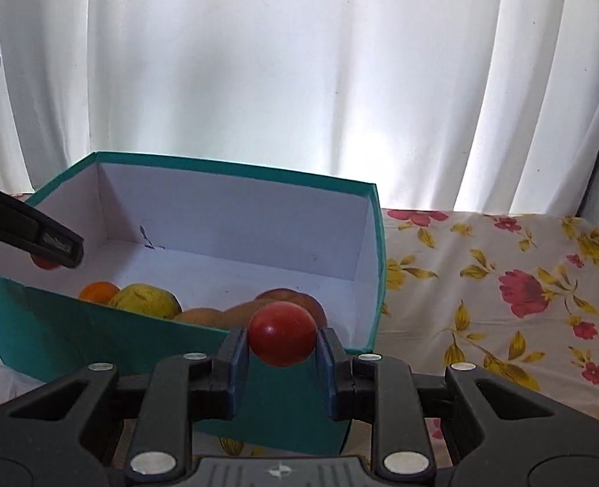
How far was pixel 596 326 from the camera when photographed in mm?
387

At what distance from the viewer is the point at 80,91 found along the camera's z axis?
453mm

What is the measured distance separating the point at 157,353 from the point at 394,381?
17.7 cm

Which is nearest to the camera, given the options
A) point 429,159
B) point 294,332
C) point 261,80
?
point 294,332

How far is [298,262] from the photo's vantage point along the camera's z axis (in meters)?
0.430

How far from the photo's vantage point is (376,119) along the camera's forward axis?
1.641 feet

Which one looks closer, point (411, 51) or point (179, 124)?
point (411, 51)

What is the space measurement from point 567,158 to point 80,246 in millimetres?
622

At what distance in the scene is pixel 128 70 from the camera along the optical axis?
1.447 feet

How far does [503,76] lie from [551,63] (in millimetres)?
80

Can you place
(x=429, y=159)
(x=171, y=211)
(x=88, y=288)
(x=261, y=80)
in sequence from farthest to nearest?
(x=429, y=159) > (x=261, y=80) > (x=171, y=211) > (x=88, y=288)

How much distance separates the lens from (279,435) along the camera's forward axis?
258mm

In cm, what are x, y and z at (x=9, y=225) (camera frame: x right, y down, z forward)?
(-12.9, -0.8, 16.0)

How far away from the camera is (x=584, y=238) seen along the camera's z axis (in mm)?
537

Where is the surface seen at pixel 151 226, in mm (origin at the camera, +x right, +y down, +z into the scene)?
(-156, -17, 437)

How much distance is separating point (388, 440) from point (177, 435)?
0.113 ft

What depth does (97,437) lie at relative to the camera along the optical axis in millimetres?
67

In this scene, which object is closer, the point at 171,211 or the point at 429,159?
the point at 171,211

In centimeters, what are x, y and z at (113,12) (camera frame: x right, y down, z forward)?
(-20.4, -25.5, 39.3)

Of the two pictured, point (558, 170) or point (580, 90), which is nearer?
point (580, 90)

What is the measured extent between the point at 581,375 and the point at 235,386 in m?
0.380

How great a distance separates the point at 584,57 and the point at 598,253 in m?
0.275

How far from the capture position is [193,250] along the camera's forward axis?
1.459 feet
